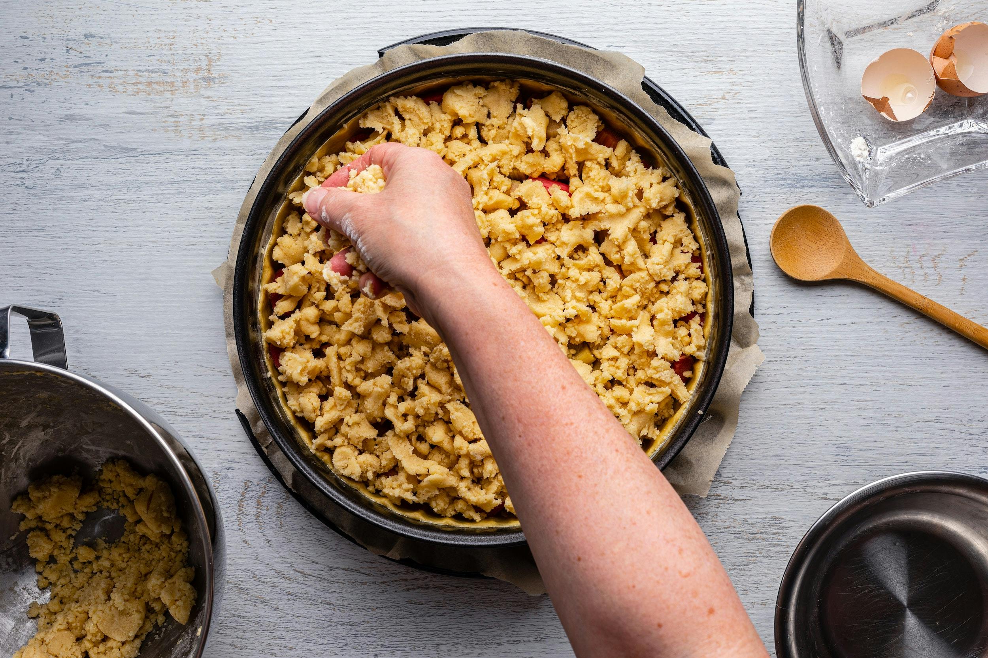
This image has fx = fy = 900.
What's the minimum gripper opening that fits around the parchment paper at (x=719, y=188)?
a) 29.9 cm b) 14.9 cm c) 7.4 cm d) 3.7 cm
a

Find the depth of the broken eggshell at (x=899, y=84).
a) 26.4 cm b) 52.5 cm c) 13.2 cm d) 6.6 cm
b

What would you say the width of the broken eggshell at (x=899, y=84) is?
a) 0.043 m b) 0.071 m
a

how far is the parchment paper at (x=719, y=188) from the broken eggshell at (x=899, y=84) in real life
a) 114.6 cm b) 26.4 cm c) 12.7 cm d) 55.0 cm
c

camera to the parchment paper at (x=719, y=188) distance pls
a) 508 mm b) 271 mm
a

